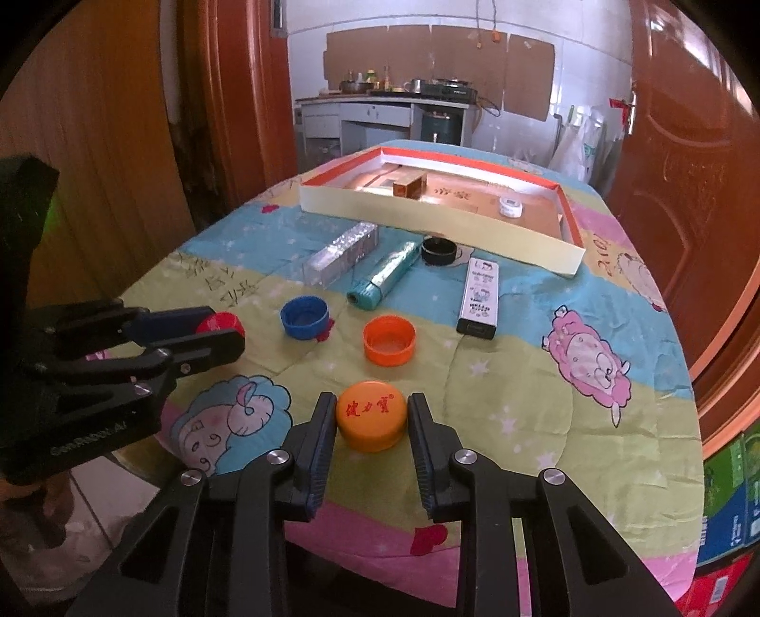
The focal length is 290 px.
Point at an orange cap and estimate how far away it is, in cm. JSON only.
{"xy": [370, 412], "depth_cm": 11.2}
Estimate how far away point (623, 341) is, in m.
0.172
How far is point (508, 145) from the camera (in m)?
1.638
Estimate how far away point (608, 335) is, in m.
0.177
